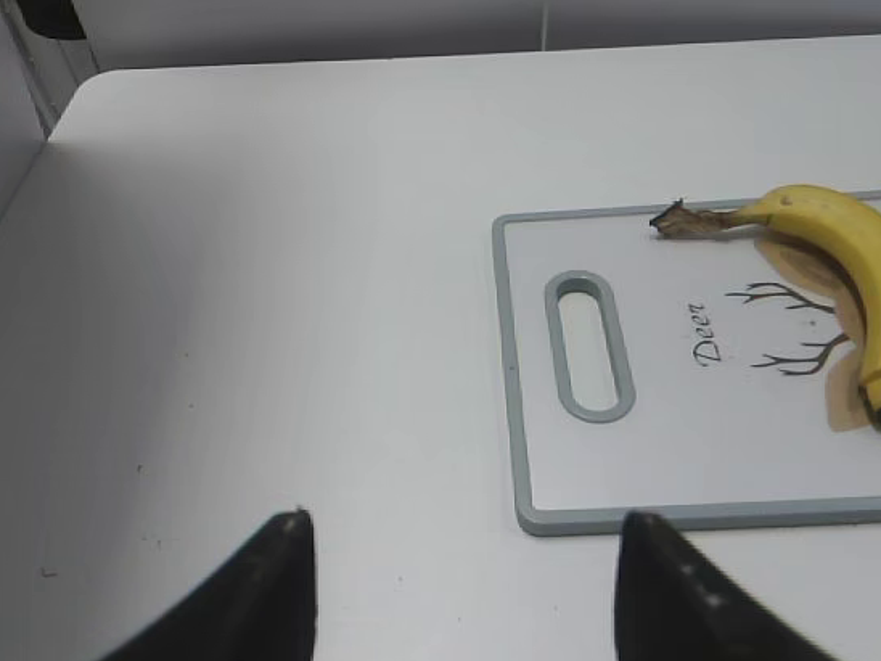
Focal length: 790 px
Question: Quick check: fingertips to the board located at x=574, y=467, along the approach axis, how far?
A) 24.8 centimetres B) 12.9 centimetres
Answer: A

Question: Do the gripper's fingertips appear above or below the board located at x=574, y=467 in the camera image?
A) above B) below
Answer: B

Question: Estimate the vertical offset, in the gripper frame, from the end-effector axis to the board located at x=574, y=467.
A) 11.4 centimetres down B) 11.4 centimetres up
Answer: A

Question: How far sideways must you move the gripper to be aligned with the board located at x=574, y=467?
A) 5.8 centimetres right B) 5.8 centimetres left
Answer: A

